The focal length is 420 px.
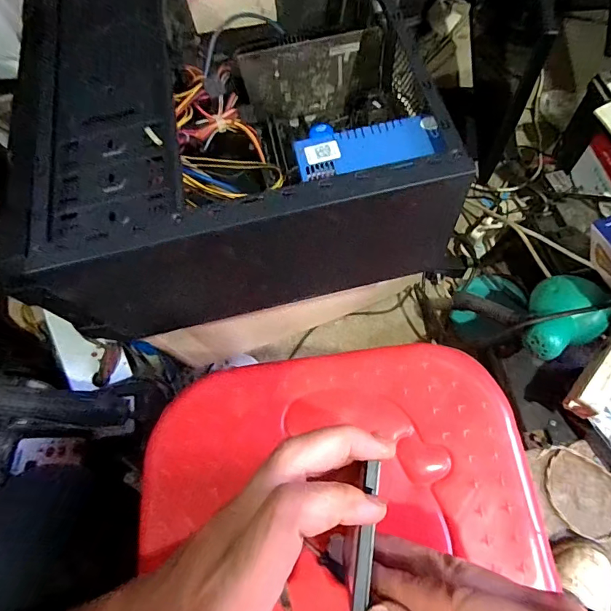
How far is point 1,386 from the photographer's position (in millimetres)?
476

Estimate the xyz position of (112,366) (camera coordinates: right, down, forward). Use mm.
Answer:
(-290, 91, 656)

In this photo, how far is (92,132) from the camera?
0.393 meters

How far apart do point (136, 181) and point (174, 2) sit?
0.960ft

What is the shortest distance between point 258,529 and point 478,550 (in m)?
0.186

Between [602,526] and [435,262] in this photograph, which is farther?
[602,526]

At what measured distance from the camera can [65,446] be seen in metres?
0.524

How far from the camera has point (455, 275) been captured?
2.669ft

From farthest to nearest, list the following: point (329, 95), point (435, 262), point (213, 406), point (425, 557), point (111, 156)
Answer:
1. point (329, 95)
2. point (435, 262)
3. point (111, 156)
4. point (213, 406)
5. point (425, 557)

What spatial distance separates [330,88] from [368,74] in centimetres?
5.0

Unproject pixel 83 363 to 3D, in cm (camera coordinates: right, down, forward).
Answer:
(-33.9, 8.7, 67.0)

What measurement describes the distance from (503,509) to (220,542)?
7.94 inches

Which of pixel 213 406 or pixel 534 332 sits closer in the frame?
pixel 213 406

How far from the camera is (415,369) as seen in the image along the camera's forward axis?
0.316m

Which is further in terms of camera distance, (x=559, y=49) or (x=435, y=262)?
(x=559, y=49)

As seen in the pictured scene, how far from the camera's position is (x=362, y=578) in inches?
7.48

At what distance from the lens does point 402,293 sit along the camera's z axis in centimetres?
81.5

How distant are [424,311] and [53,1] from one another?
2.263 feet

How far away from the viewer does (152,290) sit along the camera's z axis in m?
0.398

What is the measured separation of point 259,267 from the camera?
0.406 meters

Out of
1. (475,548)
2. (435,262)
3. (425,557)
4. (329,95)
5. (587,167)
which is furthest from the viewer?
(587,167)

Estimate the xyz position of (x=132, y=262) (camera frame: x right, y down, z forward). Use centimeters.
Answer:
(-13.8, -3.5, 34.6)

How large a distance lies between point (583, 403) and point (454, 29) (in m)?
0.942
